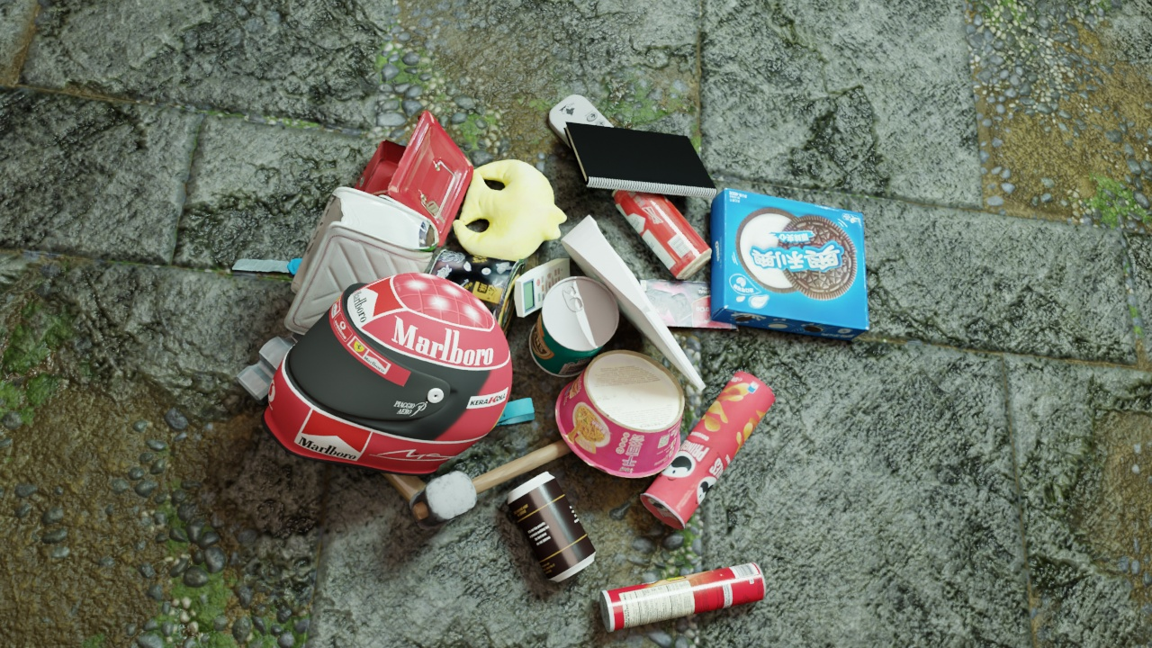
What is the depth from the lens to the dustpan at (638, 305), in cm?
110.5
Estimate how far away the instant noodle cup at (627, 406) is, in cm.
109.7
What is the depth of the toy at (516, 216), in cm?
119.9
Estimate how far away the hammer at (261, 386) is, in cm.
108.2
